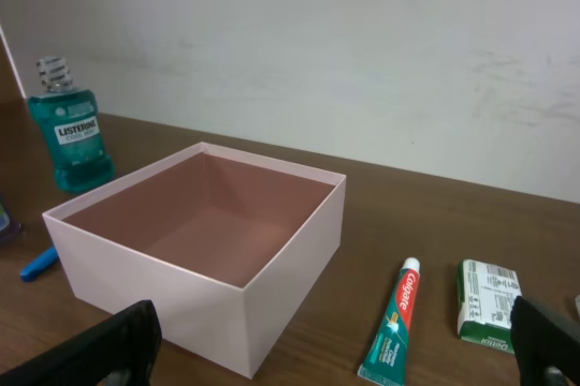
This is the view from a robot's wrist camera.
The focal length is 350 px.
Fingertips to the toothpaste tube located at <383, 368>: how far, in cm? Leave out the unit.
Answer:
20.1
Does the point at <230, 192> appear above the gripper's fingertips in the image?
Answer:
yes
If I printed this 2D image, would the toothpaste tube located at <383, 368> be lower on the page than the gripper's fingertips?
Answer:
yes
